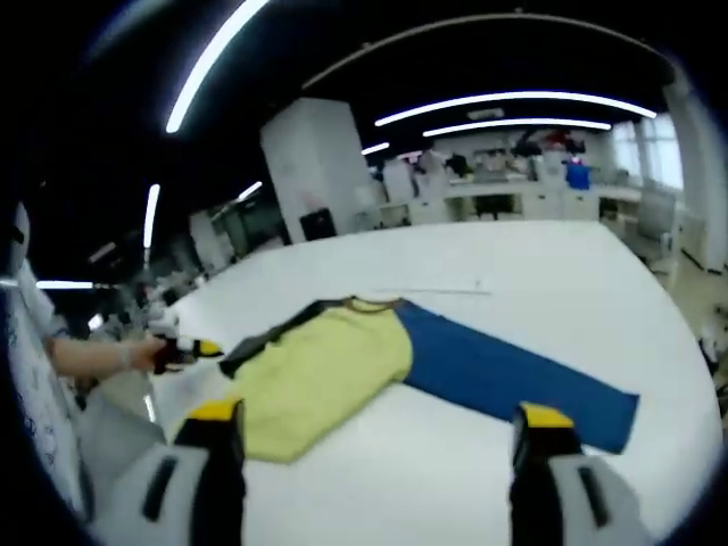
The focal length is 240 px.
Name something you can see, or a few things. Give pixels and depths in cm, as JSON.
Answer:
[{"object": "long-sleeved shirt", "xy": [512, 369], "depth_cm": 26.2}, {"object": "table", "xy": [546, 286], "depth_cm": 39.7}, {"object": "garment", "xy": [324, 369], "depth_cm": 35.5}]

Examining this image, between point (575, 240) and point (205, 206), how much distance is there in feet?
21.170

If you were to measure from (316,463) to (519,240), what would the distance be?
0.776 meters

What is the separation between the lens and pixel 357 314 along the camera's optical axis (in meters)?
0.483

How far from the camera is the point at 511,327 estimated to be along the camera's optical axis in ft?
1.090

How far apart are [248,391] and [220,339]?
0.324m

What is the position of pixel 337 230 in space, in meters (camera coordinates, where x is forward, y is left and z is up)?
(2.879, 0.466, 0.779)

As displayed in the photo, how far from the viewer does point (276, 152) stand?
8.842ft

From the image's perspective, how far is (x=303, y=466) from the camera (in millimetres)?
209

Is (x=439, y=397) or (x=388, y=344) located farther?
(x=388, y=344)

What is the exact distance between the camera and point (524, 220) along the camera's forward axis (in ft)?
6.140

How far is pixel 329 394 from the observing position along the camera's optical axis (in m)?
0.301

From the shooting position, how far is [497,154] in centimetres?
465.0

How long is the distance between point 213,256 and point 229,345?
18.682 ft

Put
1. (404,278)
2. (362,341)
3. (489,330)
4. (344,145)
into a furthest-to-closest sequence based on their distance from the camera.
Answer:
1. (344,145)
2. (404,278)
3. (362,341)
4. (489,330)

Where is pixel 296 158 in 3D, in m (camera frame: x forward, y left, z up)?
(2.616, 1.014, 1.738)

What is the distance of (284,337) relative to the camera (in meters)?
0.474

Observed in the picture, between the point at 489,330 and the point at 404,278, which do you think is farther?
the point at 404,278
